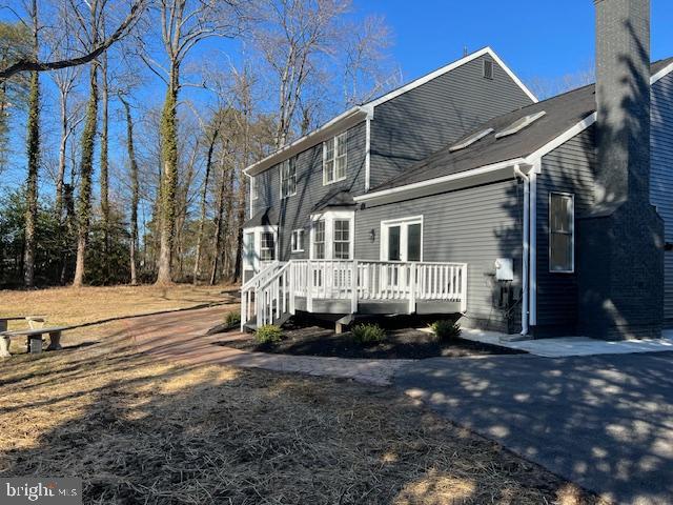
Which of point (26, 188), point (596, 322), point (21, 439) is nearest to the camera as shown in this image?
point (21, 439)

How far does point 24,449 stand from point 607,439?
175 inches

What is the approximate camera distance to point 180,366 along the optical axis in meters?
6.75

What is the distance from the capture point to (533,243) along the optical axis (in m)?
9.17

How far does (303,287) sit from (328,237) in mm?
5523

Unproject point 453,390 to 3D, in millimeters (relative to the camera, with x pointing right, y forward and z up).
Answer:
(1303, 5352, -1537)

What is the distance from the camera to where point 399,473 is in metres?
3.18

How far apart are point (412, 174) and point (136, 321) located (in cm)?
837

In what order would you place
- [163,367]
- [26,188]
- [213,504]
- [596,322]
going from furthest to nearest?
[26,188], [596,322], [163,367], [213,504]

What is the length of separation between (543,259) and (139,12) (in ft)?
28.3

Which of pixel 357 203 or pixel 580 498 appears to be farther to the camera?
pixel 357 203

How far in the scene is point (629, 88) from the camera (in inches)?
373

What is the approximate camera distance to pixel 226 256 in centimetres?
4112

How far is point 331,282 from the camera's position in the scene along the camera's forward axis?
9133 millimetres

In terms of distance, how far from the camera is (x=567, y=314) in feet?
31.7

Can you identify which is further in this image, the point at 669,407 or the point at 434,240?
the point at 434,240

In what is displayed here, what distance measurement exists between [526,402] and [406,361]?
2.44 metres

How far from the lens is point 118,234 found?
2753 cm

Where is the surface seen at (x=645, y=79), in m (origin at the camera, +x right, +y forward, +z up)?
(6.23, 9.71, 3.49)

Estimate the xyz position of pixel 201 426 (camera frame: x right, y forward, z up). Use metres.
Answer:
(-1.14, 4.05, -1.46)

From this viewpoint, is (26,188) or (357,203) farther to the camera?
(26,188)

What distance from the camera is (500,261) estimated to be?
31.0 ft

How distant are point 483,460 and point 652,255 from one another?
816cm
